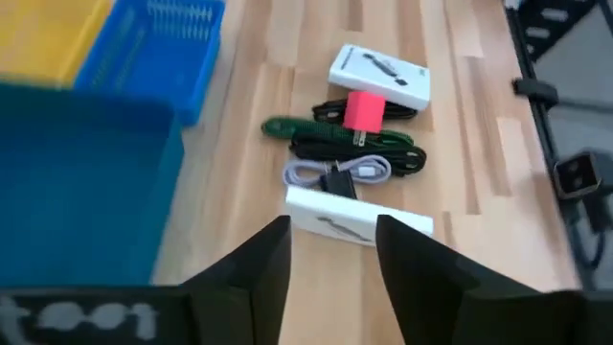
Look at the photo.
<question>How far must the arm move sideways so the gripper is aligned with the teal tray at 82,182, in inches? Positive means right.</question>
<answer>-9.2</answer>
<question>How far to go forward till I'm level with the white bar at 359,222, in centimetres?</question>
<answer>12.0</answer>
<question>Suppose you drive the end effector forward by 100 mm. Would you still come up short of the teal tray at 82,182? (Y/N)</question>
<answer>Y</answer>
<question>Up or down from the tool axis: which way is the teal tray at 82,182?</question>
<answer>down</answer>
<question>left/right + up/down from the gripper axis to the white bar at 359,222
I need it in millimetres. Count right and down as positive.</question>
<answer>[29, 62]</answer>
